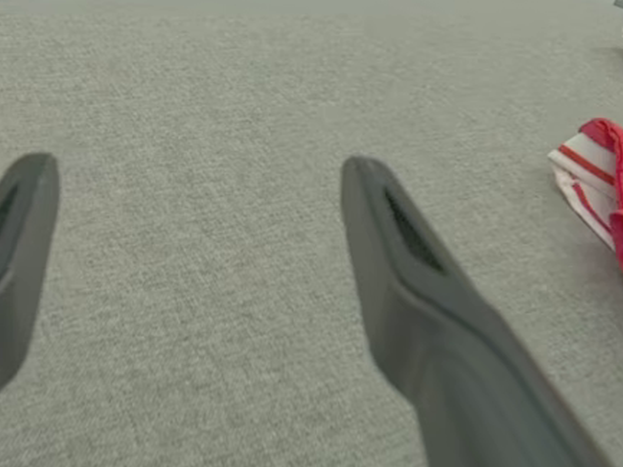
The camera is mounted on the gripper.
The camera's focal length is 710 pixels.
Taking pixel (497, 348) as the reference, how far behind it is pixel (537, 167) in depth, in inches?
Just about 9.9 inches.
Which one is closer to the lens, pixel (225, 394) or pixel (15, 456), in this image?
It's pixel (15, 456).
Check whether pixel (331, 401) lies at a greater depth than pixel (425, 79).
No
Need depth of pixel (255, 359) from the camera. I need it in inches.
Somewhere near 7.9 inches.
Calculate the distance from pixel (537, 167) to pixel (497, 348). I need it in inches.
10.5 inches
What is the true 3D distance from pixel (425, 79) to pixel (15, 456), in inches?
About 11.1 inches, straight-line.
